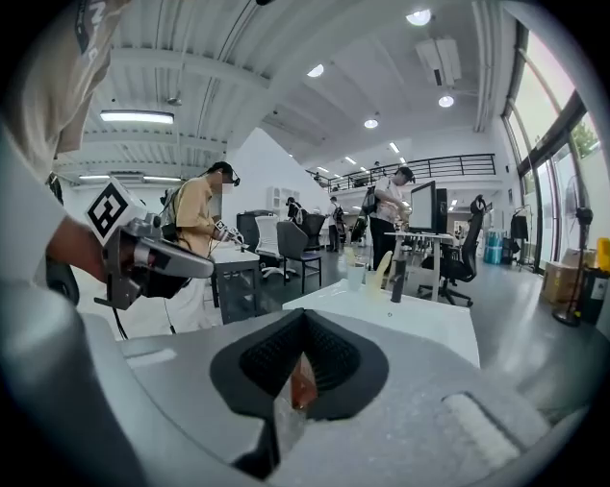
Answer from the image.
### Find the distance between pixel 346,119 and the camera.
471 centimeters

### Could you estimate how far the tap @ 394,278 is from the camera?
47 centimeters

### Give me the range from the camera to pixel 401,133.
426 centimeters

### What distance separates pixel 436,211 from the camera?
97 centimeters

